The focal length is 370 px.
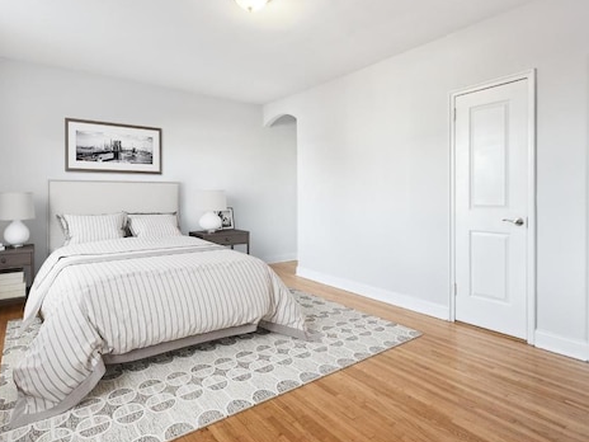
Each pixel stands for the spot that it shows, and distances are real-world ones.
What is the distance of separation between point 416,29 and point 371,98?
977 millimetres

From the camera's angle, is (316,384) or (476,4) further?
(476,4)

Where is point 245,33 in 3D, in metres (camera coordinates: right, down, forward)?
(-0.43, -1.68, 3.28)

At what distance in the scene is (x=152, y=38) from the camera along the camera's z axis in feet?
11.2

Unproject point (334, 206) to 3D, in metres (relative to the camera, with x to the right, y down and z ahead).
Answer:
(0.51, -0.19, 4.68)

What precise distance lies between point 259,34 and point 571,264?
310 centimetres

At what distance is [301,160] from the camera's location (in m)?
5.13

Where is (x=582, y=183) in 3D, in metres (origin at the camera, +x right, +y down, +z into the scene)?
(2.00, -0.26, 2.53)

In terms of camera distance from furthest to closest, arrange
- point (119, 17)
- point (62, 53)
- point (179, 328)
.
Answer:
point (62, 53)
point (119, 17)
point (179, 328)

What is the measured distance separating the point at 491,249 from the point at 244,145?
3.87 meters

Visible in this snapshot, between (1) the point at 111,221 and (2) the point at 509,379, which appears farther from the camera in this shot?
(1) the point at 111,221

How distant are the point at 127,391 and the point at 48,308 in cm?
79

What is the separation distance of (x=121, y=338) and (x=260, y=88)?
12.1ft

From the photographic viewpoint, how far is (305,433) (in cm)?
183

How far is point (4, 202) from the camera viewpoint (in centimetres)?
373

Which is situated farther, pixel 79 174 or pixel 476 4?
pixel 79 174

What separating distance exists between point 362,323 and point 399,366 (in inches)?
31.8

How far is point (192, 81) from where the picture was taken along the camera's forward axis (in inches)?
186

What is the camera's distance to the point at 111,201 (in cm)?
454

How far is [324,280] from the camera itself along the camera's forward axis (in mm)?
4860

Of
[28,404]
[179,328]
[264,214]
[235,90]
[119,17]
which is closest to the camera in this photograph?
[28,404]

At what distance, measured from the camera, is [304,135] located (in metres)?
5.06

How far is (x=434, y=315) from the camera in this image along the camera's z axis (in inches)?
139
